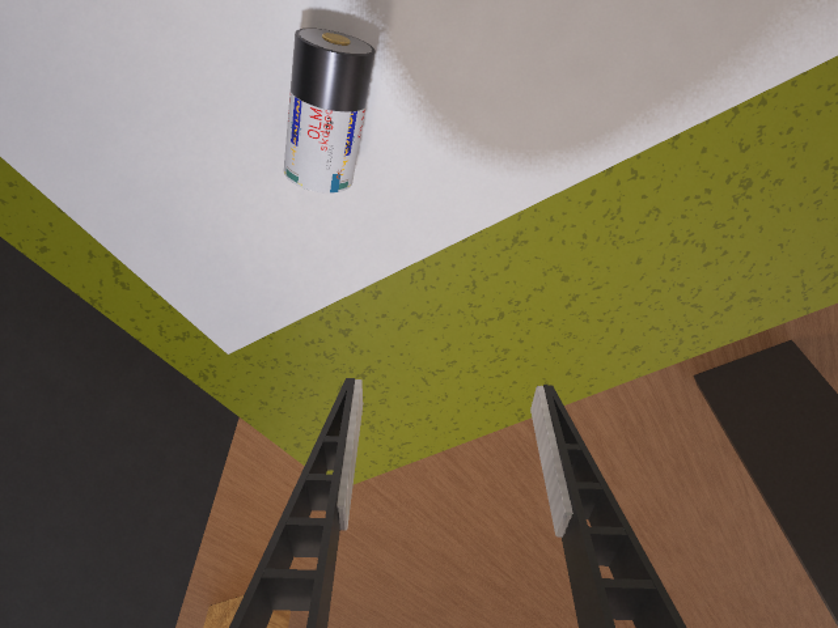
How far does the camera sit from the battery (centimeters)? Its depth is about 21.4 cm.
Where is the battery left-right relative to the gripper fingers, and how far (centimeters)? 4.7 cm left to line up with the battery.
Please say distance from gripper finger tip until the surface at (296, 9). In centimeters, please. Around 18.3 cm to the surface at (296, 9).
